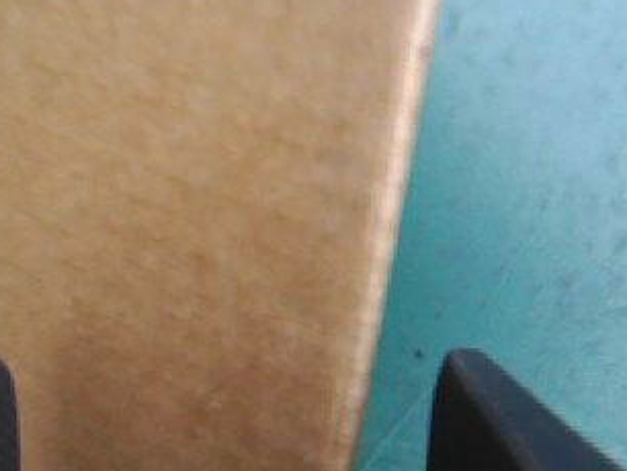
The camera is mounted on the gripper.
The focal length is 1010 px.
[request] camera distance: the spot at 33,451 less than the spot at 494,89? Return a boolean.
[reply] True
[request] Give me the range from the camera to the spot at 605,232. Report lengths in cm.
[reply] 22.0
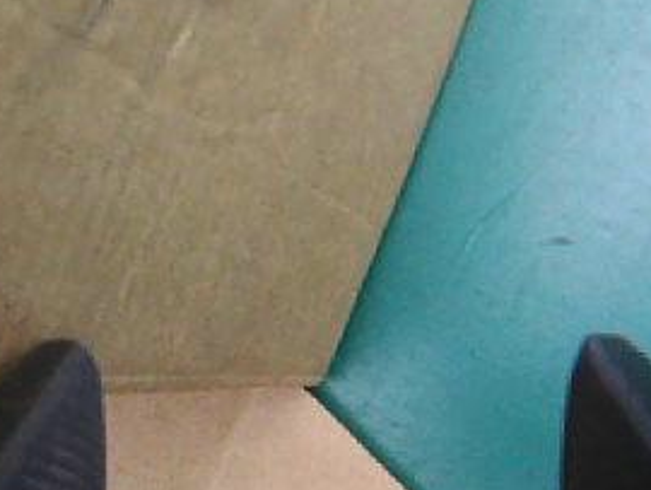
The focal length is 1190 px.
[request] camera distance: the spot at 203,240 less than the spot at 464,32? Return a boolean.
[reply] True
[request] Give me the range from the camera to the spot at 256,438. Report lengths in cm.
[reply] 24.1
